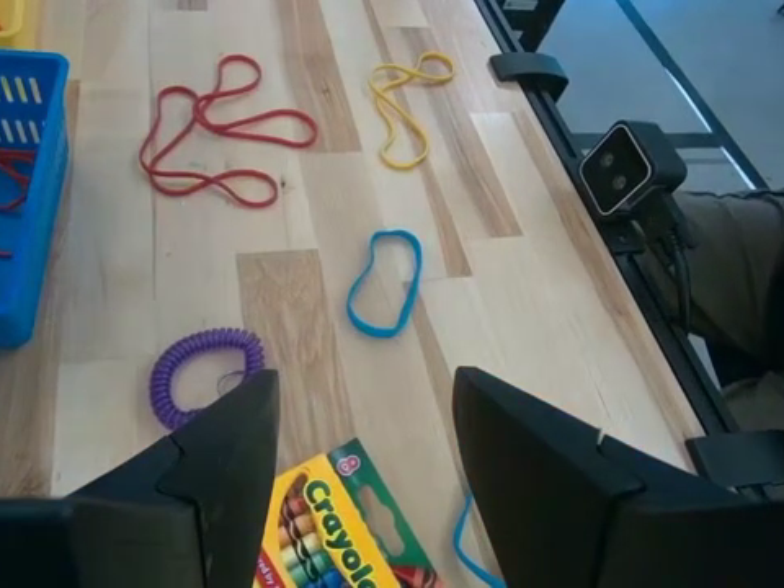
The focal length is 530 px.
**Which vertical image direction gets the gripper out of the way of the Crayola crayon pack at (x=327, y=549)?
a) up
b) down**
a

**Quick check: if the gripper pushes 200 mm straight ahead, do the fingertips go beyond the purple coil at (x=214, y=340)?
a) Yes
b) No**
a

**As seen in the frame, on which horizontal side of the purple coil at (x=214, y=340) are the fingertips?
a) right
b) left**
a

**if the gripper stays where it is, does the yellow basket at (x=18, y=26) have to go left to line up with it?
a) Yes
b) No**
b

**In the image, is the yellow basket at (x=18, y=26) up or down from the Crayola crayon pack at (x=327, y=549)?
a) down
b) up**
b

**In this photo, with respect to the Crayola crayon pack at (x=327, y=549), does the yellow basket at (x=18, y=26) appear left or right?
a) left
b) right**
a

